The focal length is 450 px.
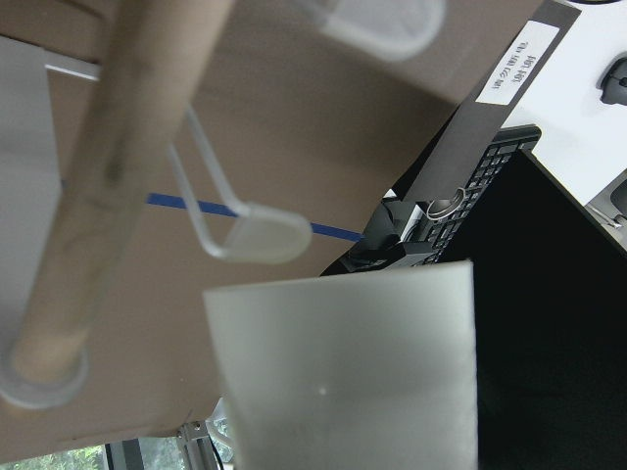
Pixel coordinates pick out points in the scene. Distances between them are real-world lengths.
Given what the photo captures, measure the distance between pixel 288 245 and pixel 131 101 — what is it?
0.111m

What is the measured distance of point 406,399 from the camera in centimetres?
11.3

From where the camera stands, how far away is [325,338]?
0.113 metres

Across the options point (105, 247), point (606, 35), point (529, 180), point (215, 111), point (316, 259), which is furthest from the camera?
point (606, 35)

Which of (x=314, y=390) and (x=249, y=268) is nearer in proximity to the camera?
(x=314, y=390)

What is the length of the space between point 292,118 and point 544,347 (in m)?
0.285

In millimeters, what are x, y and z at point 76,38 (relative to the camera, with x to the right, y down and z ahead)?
(-113, -93, 215)

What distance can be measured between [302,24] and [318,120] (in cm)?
7.1

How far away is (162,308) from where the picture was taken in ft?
1.320

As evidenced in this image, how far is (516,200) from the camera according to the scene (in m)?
0.398

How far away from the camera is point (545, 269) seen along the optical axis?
0.380 metres

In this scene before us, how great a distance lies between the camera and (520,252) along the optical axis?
0.400m

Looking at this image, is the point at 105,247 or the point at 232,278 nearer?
the point at 105,247

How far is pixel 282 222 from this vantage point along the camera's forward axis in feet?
0.431

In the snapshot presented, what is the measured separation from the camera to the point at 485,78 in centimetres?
41.1

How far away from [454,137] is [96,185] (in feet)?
1.414

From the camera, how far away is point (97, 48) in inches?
8.75

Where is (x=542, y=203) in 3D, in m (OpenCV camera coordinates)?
(0.189, -0.025, 0.376)

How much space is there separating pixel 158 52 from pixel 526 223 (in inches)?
15.31

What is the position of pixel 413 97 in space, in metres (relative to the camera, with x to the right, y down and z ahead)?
(0.074, -0.102, 0.339)

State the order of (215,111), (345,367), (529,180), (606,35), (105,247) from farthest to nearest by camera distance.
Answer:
(606,35) → (529,180) → (215,111) → (345,367) → (105,247)

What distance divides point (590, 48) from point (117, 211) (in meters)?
0.644

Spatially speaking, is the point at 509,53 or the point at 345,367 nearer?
the point at 345,367
